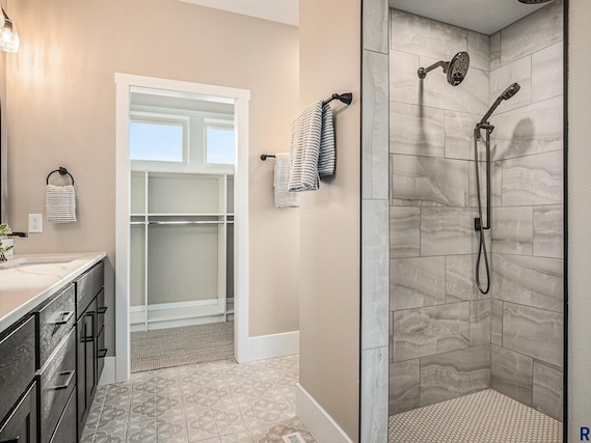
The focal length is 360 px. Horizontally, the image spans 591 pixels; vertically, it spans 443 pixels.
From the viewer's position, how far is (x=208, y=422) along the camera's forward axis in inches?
80.0

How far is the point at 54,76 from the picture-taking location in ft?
7.95

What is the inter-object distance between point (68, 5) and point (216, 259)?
2.75 metres

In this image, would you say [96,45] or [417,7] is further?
[96,45]

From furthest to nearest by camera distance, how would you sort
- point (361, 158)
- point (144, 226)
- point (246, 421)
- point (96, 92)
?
point (144, 226) > point (96, 92) > point (246, 421) > point (361, 158)

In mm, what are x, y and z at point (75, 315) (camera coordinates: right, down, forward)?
(-975, 419, 1571)

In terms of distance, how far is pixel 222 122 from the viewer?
14.2 feet

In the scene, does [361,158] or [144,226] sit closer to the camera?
[361,158]

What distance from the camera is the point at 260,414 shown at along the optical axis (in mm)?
2124

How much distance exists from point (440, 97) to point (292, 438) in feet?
7.04

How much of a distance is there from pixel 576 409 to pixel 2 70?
10.5ft

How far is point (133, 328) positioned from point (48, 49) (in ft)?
8.61

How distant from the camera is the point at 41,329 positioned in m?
1.10

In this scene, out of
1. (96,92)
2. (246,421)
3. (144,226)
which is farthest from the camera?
(144,226)

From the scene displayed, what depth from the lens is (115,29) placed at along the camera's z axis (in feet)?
8.39

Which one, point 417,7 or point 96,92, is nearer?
point 417,7

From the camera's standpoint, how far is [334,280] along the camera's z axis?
1741 mm

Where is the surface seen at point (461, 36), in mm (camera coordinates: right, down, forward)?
(1043, -1160, 2237)

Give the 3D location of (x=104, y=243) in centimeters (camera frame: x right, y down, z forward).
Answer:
(-136, 16, 253)

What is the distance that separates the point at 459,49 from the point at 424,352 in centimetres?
190

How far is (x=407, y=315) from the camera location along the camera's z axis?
2.13m

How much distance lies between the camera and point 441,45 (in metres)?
2.20

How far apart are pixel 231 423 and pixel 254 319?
0.99 meters
